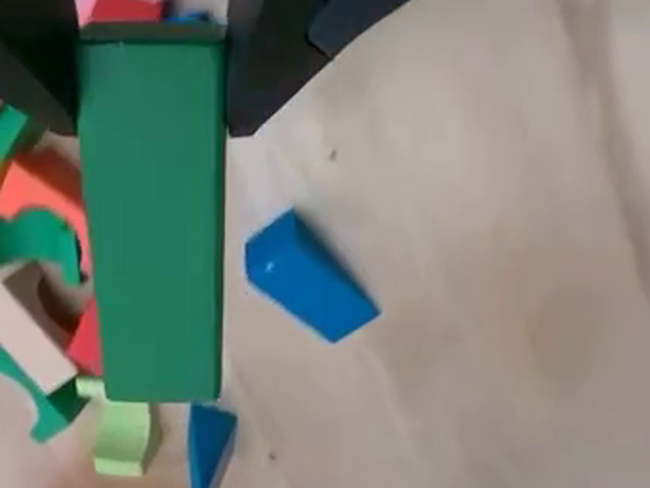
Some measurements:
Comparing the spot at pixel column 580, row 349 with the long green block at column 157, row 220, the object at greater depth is the spot at pixel column 580, row 349.
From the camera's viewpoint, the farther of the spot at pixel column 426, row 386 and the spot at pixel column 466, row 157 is the spot at pixel column 426, row 386.
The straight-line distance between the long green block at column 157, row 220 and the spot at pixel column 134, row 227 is 0.4 centimeters.
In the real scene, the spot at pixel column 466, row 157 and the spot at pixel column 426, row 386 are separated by 11.3 centimeters, point to point.
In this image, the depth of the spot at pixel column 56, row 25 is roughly 7.9 centimeters.
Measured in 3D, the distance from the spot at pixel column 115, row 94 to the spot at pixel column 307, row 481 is 29.6 centimeters.
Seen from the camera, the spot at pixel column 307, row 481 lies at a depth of 34.2 centimeters.
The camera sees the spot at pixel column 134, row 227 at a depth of 10.2 centimeters.
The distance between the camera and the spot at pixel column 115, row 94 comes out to 9.0 centimeters.
